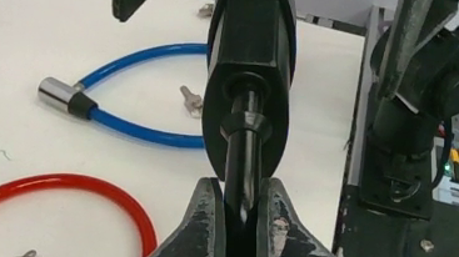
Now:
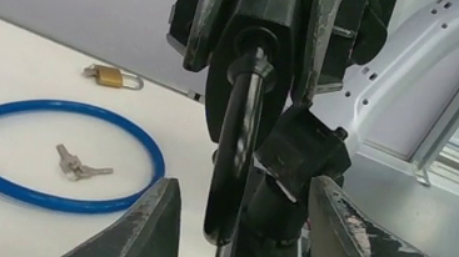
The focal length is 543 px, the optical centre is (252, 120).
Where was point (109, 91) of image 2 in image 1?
hidden
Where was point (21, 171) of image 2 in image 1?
[150, 115]
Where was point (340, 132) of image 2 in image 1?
out of view
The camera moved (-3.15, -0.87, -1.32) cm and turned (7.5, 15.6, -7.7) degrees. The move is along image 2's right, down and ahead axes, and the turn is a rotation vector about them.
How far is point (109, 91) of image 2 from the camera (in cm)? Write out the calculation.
Match in image 1: hidden, so can't triangulate
Estimated depth ≈ 69.7 cm
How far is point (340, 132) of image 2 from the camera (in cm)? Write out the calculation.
Match in image 1: out of view, so can't triangulate
Estimated depth ≈ 49.9 cm
